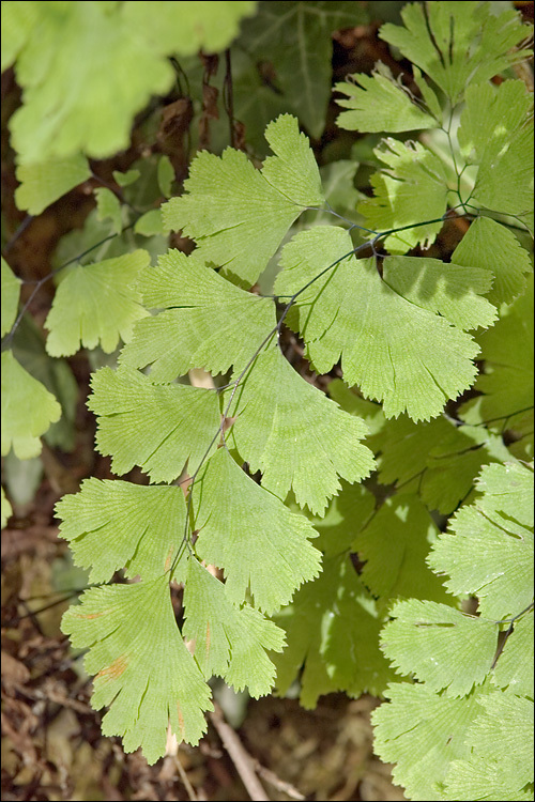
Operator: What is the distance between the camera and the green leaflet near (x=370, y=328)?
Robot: About 11 centimeters from the camera.
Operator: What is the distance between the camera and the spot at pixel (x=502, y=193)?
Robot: About 12 centimeters from the camera.
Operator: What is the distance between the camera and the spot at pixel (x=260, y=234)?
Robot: About 12 centimeters from the camera.
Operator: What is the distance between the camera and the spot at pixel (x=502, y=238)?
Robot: About 12 centimeters from the camera.
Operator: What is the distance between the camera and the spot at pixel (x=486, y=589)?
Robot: About 12 centimeters from the camera.
